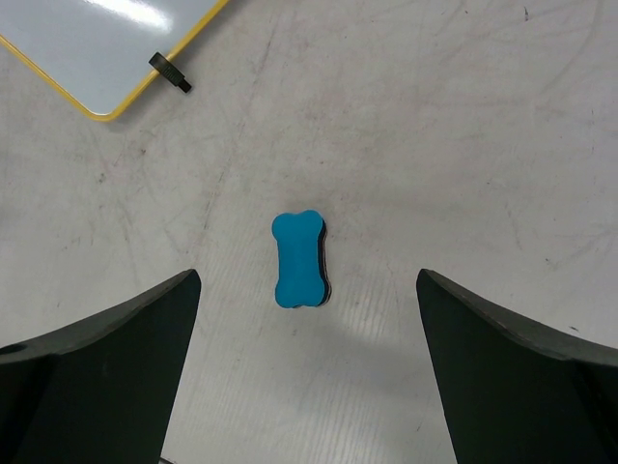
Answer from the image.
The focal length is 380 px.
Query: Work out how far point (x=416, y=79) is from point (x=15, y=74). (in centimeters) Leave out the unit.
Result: 45.0
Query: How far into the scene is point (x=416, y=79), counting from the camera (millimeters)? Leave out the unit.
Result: 316
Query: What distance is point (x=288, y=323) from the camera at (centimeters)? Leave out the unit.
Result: 29.4
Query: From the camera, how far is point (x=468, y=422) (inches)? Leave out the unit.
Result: 4.1
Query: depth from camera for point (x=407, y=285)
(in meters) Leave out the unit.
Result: 0.281
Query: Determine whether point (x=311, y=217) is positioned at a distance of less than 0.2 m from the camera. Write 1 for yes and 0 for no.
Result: 0
